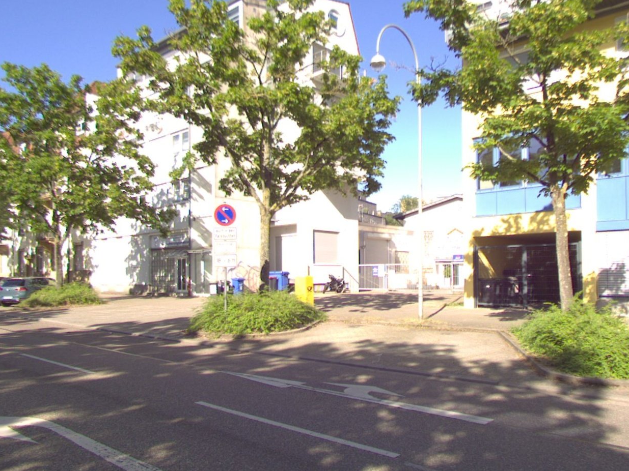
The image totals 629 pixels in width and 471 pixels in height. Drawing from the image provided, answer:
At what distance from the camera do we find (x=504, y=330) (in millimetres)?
11986

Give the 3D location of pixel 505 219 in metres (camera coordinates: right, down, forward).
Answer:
(6.49, -0.52, 16.98)

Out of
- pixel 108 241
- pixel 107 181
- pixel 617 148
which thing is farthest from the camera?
pixel 108 241

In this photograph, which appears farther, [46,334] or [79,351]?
[46,334]

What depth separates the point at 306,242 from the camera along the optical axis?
3072 centimetres

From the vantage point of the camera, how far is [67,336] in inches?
543

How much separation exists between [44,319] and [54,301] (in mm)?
5124

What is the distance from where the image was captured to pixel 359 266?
31915 millimetres

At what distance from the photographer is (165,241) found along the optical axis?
32.1m

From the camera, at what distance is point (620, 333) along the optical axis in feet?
23.5

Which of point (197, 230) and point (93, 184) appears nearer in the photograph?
point (93, 184)

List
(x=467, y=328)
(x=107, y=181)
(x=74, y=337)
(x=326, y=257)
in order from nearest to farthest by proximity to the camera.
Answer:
(x=467, y=328) < (x=74, y=337) < (x=107, y=181) < (x=326, y=257)

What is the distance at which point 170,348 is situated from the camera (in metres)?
11.6

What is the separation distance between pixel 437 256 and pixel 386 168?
1113 inches

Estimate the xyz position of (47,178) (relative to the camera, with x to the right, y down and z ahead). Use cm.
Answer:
(-1241, -256, 2452)

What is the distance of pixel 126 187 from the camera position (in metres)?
29.2

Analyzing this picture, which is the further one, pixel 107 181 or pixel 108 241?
pixel 108 241

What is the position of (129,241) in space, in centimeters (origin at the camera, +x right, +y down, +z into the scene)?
(-1238, 42, 3479)

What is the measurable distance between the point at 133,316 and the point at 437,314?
38.0 ft

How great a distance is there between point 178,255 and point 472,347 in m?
22.7

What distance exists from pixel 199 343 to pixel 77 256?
32.4 m

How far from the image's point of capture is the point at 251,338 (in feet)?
41.1

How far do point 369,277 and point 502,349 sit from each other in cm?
2801
